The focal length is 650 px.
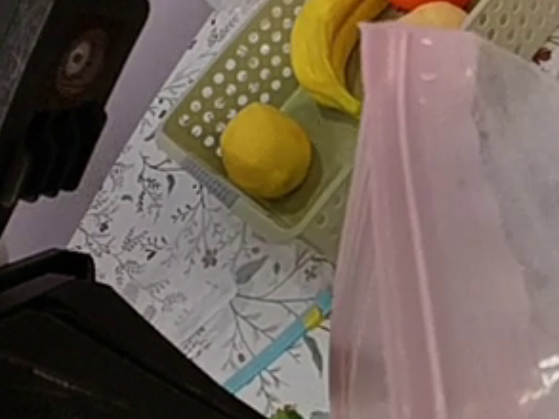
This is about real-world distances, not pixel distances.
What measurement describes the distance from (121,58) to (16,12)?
0.103 ft

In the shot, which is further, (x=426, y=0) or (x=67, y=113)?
(x=426, y=0)

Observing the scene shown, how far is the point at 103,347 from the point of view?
0.429ft

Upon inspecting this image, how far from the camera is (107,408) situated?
0.118m

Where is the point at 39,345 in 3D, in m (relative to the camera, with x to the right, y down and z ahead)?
(-0.048, 0.026, 0.122)

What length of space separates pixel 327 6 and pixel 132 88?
34.0 centimetres

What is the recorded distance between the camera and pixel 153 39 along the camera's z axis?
77.3 centimetres

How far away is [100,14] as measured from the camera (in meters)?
0.121

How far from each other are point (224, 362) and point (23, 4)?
1.292 feet

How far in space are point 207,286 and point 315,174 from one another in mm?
126

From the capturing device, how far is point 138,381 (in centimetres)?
12.6

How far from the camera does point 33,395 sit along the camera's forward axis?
4.61 inches

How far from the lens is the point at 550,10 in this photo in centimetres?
42.3

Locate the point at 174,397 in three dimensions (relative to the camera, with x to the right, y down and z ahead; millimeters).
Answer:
(-22, 37, 126)

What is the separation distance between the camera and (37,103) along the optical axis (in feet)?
0.389

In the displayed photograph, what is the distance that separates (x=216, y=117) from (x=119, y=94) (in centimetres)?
26.3

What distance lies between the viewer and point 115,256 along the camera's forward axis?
62.8 centimetres

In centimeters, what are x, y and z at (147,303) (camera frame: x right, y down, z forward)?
(-11.7, 8.1, 56.2)

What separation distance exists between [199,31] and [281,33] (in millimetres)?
301
